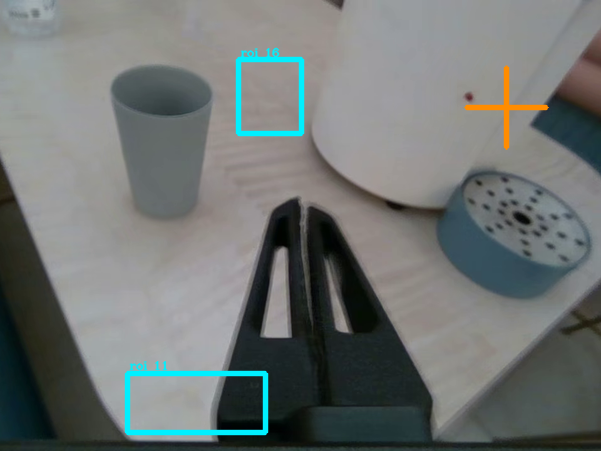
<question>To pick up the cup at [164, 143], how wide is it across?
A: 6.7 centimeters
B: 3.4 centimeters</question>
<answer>A</answer>
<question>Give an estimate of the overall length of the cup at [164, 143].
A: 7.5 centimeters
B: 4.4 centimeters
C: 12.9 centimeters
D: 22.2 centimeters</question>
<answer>C</answer>
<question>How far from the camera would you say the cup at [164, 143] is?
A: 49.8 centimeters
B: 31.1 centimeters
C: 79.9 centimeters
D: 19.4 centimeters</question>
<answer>B</answer>
